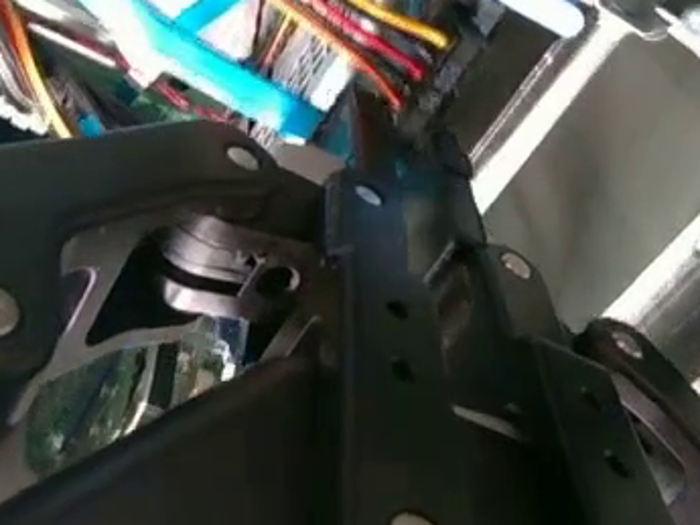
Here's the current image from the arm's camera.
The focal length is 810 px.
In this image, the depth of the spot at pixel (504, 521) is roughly 3.2 in.
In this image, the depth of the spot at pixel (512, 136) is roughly 6.6 in.
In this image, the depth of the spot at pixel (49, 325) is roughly 2.9 in.
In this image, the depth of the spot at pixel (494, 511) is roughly 3.2 in.
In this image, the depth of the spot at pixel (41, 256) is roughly 3.1 in.
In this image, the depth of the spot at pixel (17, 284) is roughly 2.9 in.
